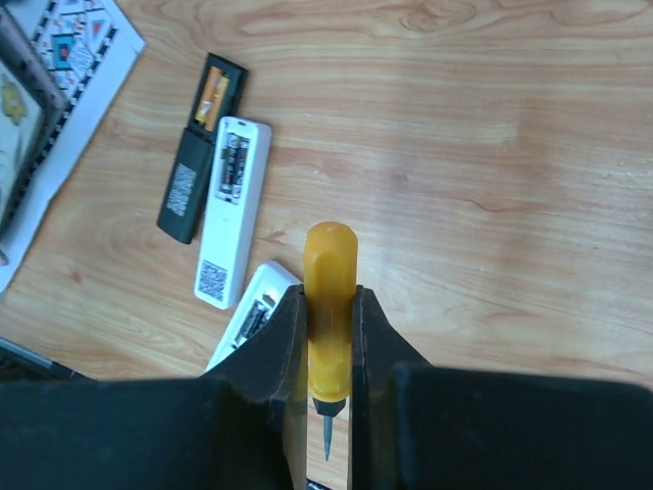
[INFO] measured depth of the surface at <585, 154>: 241 mm
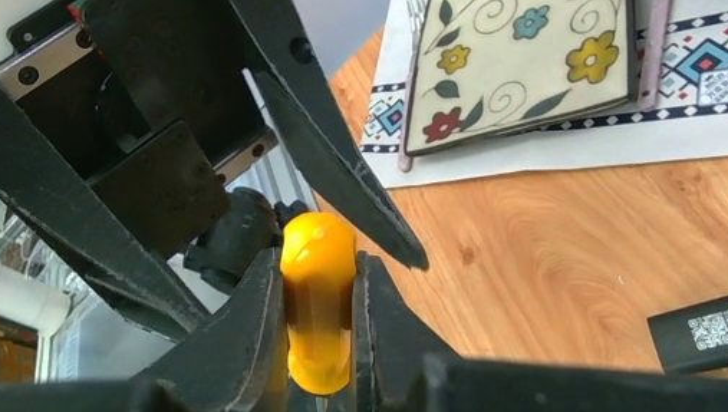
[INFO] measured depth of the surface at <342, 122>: 199 mm
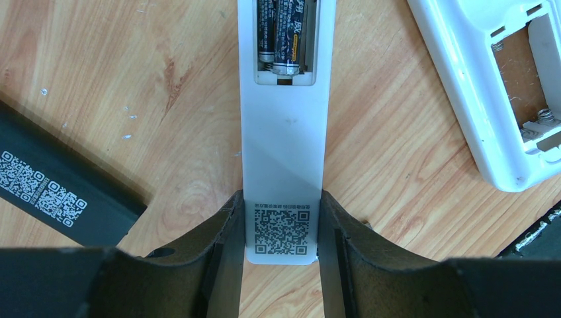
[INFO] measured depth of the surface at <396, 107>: 135 mm
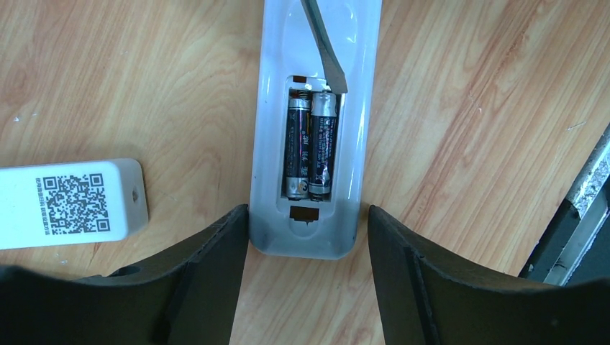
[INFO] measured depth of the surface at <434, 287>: 74 mm
